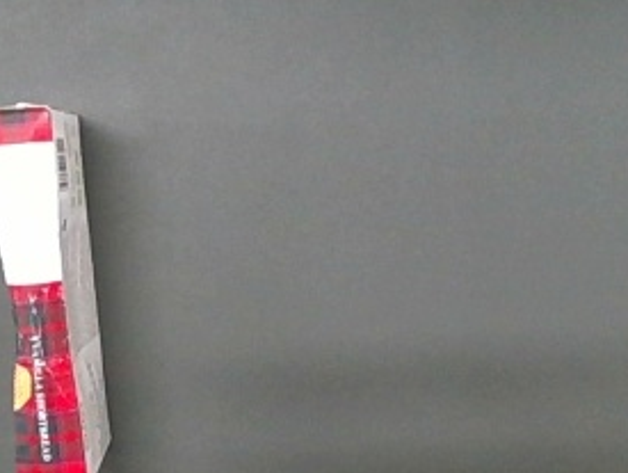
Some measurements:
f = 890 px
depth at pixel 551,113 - 54.1 cm
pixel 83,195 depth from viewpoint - 49.9 cm
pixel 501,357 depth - 55.6 cm
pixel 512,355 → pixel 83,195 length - 27.7 cm
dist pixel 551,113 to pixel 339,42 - 13.1 cm
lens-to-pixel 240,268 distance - 53.2 cm
